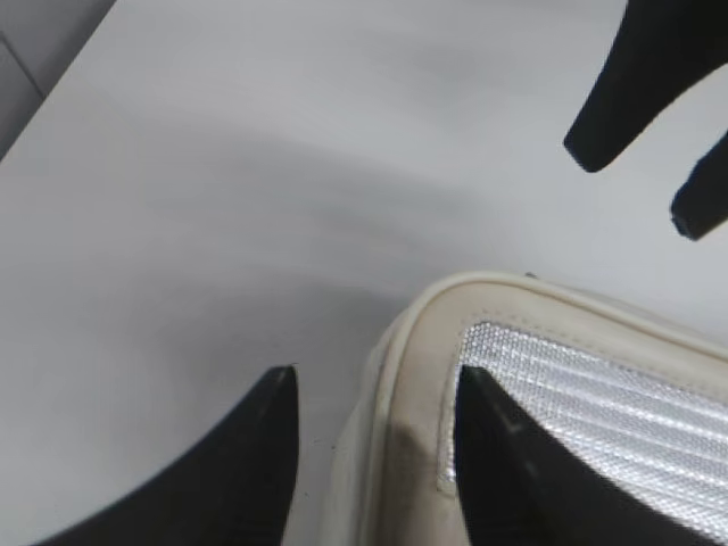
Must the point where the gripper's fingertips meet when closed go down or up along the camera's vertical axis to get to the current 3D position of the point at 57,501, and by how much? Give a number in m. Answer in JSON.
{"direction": "down", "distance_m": 0.081}

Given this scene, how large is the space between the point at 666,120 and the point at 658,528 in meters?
0.386

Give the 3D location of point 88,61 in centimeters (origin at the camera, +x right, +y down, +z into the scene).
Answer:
(-19.1, -13.3, 39.1)

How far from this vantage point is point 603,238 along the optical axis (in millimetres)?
343

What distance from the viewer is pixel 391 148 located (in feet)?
1.216

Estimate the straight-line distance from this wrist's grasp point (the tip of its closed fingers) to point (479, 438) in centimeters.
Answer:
2.8

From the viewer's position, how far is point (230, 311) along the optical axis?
31.6 centimetres

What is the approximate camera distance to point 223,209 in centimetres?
34.5

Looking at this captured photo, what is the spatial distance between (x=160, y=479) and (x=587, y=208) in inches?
12.90

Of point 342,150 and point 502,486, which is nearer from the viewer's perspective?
point 502,486

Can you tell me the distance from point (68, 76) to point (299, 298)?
0.229 m

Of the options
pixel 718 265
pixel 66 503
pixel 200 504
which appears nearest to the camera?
pixel 200 504

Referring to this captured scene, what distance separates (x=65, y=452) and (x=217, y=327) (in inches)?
3.65

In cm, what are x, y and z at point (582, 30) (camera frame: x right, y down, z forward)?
(16.4, -16.8, 42.3)

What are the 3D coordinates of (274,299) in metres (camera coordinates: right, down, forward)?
(-0.051, 0.026, 0.320)

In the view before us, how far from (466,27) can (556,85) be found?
81 mm

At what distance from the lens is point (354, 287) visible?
1.069 feet

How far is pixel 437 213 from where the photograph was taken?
1.149ft

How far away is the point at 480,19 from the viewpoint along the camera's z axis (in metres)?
0.424

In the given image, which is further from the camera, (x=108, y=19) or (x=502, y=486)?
(x=108, y=19)

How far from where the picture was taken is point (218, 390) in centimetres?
29.6

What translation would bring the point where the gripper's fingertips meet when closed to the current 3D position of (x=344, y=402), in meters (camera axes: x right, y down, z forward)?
(-0.013, 0.042, 0.175)

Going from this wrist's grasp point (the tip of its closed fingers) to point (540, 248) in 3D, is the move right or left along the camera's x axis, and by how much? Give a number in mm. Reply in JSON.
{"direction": "right", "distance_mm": 104}

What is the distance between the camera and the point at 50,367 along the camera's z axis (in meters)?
0.294

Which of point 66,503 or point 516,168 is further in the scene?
point 516,168

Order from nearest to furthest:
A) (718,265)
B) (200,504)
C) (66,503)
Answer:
(200,504)
(66,503)
(718,265)

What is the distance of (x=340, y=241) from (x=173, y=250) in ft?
0.324
